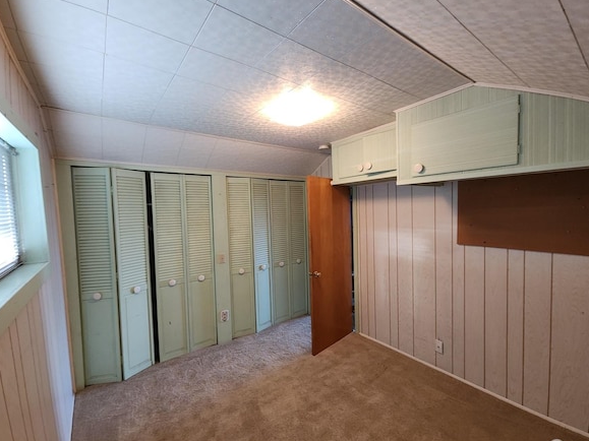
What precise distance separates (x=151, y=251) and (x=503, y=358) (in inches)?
123

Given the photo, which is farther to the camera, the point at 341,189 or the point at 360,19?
the point at 341,189

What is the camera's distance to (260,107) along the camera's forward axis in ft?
5.85

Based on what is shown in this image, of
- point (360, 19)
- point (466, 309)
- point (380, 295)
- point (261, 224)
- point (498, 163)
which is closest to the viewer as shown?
point (360, 19)

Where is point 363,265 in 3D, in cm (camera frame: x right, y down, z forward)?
(77, 50, 288)

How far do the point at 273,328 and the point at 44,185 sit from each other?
2.61 m

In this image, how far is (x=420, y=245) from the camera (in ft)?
7.71

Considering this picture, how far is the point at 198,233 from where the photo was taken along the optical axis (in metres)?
2.86

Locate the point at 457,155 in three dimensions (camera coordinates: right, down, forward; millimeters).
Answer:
(1012, -399, 1596)

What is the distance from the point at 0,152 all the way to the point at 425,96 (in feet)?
7.32

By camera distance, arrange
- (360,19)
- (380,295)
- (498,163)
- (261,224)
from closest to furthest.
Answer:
(360,19) < (498,163) < (380,295) < (261,224)

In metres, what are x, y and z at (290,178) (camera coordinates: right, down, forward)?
(-0.05, -0.56, 3.52)

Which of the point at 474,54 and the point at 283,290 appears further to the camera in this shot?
the point at 283,290

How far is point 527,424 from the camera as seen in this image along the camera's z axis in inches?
65.2

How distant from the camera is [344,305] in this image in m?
2.87

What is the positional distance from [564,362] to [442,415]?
85 centimetres

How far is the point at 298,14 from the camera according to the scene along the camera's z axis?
0.95 m

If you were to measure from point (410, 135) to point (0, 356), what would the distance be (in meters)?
2.21

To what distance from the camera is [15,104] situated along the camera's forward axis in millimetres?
1186

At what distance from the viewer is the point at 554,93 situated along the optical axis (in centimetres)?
126

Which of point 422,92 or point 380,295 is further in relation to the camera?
point 380,295

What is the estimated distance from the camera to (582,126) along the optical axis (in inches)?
47.6

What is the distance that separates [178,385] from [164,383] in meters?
0.15
